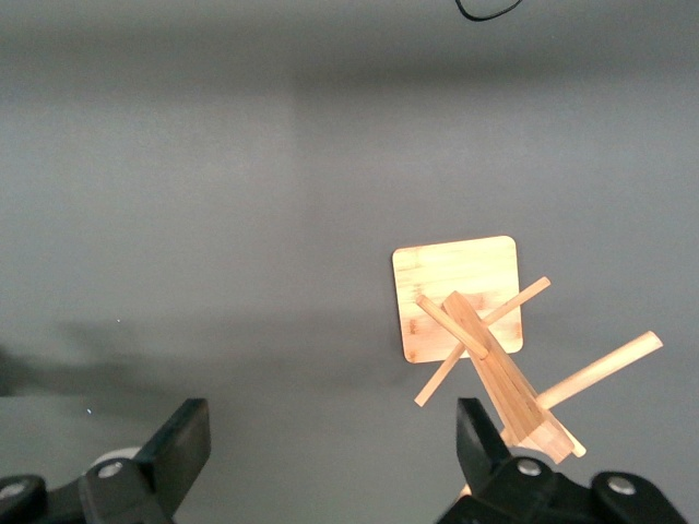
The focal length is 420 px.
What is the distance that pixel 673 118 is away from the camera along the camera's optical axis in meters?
0.526

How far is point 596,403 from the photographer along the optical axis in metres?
0.590

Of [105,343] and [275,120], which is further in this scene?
[105,343]

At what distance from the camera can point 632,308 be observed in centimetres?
56.6

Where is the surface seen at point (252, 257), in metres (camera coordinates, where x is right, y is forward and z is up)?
(-0.139, 0.588, 0.009)

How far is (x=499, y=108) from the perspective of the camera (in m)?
0.538

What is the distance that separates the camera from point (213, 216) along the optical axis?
22.92 inches

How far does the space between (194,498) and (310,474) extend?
0.622 feet

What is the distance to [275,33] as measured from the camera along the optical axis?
54.0cm

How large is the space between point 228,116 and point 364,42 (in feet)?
0.658

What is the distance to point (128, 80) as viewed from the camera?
56.1 centimetres

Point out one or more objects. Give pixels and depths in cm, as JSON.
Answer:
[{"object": "stand", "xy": [469, 318], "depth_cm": 45.6}]

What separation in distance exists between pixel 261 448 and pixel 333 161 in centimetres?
43.5

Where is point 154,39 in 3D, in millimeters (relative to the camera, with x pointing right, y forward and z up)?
(-261, 551, 295)

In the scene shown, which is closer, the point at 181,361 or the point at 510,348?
the point at 510,348

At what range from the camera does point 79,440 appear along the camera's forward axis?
25.59 inches

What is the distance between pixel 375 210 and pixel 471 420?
0.452m
